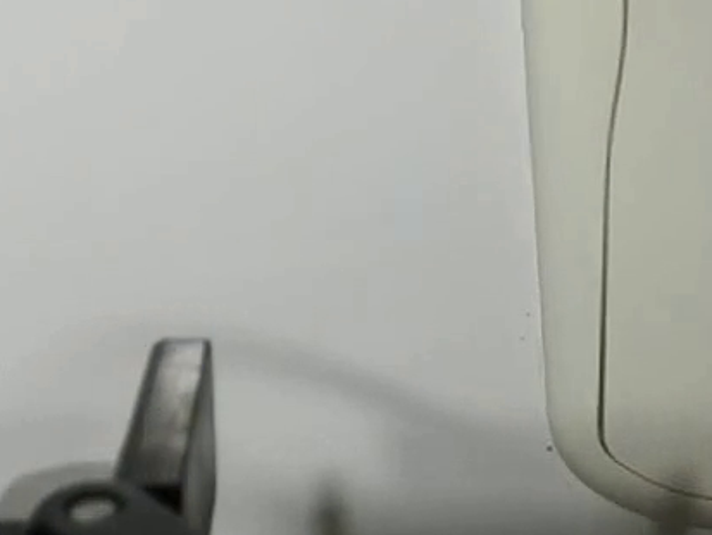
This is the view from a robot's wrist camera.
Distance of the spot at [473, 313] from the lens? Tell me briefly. Close to 38.6 cm.
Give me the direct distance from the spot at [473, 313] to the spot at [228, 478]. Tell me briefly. That's roughly 9.4 cm.
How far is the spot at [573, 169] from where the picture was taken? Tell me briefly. About 36.7 cm from the camera.
